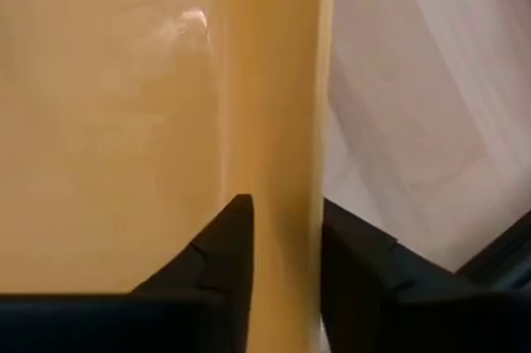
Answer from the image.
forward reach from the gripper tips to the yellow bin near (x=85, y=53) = 0.06 m
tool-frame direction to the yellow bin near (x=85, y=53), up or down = up
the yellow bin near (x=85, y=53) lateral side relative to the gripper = left
